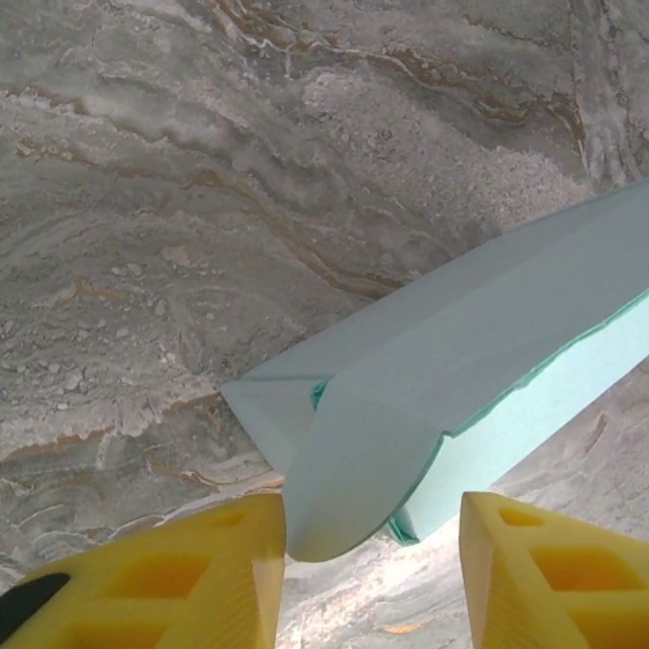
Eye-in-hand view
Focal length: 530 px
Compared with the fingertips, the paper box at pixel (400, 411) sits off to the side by 0.5 cm right.
